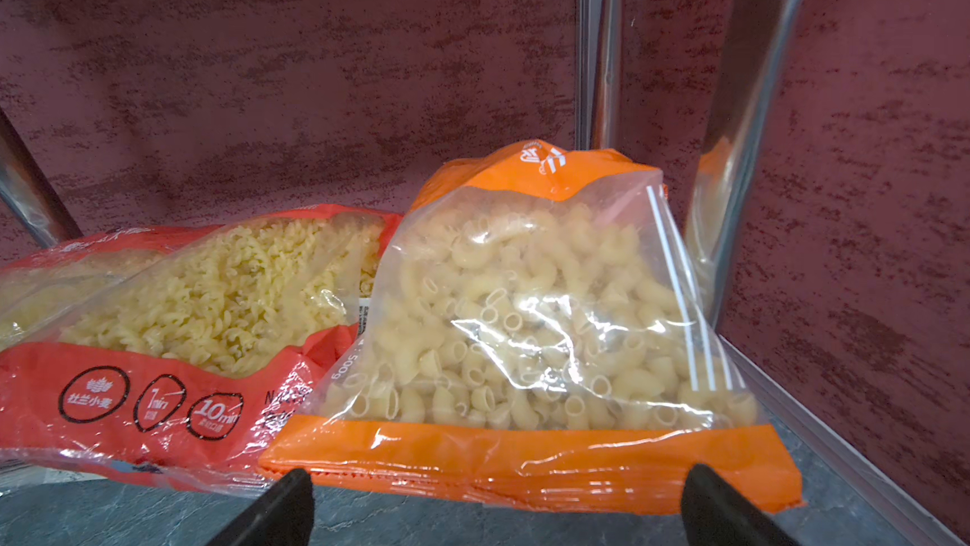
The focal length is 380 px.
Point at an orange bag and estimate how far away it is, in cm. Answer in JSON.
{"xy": [538, 380], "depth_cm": 14.8}
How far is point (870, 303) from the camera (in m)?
0.235
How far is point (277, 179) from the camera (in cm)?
42.4
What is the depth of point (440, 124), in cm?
44.5
